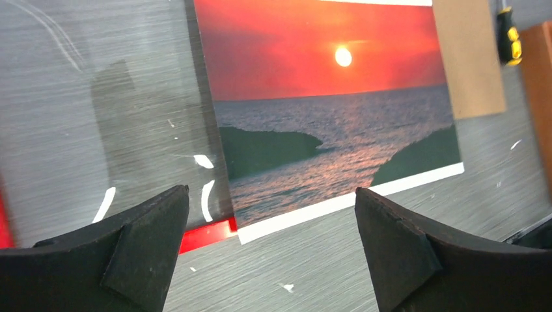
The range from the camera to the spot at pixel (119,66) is 30.2 centimetres.
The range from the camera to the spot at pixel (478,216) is 47.3 centimetres.
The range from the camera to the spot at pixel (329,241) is 37.6 centimetres.
